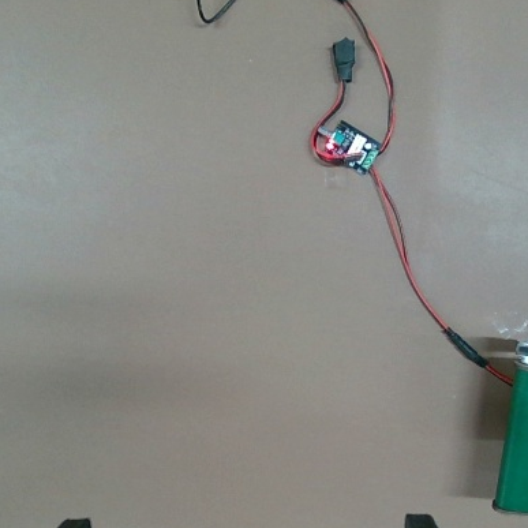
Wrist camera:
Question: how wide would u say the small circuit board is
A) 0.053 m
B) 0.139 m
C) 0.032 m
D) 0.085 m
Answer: C) 0.032 m

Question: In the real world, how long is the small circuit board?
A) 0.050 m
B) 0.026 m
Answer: A) 0.050 m

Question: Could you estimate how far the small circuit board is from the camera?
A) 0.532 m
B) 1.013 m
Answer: A) 0.532 m

